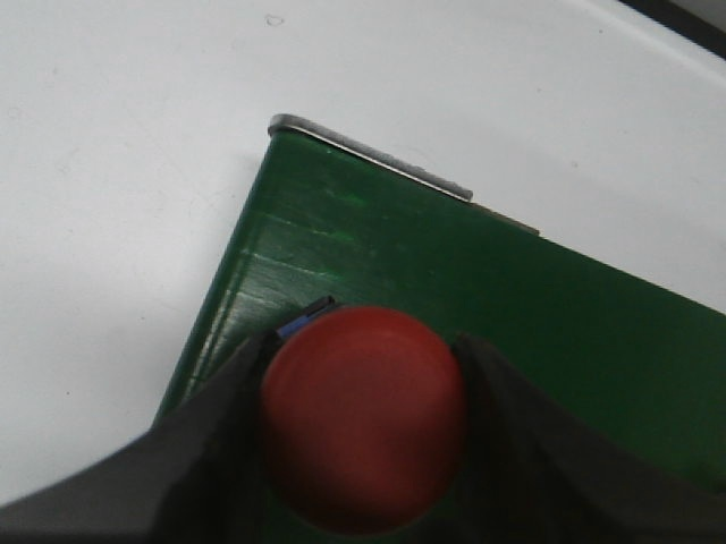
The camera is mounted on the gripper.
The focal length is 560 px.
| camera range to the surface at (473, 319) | 21.3 cm |
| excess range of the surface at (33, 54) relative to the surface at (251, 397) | 16.1 cm |
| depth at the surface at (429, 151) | 29.8 cm |
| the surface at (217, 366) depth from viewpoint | 18.5 cm |
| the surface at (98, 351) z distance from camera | 24.0 cm |
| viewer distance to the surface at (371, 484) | 9.6 cm |
